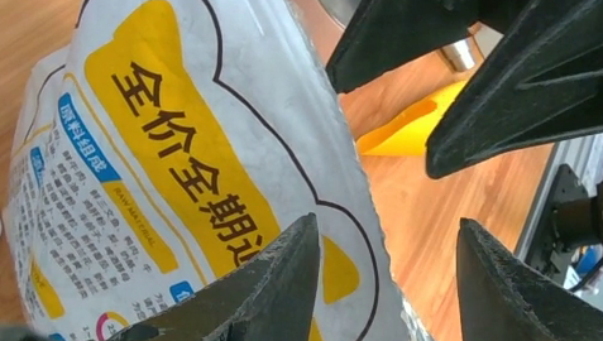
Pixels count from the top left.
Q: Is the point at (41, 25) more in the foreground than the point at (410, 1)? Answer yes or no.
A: no
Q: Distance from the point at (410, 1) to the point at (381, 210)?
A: 35.5 cm
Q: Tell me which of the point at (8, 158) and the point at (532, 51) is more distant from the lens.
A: the point at (8, 158)
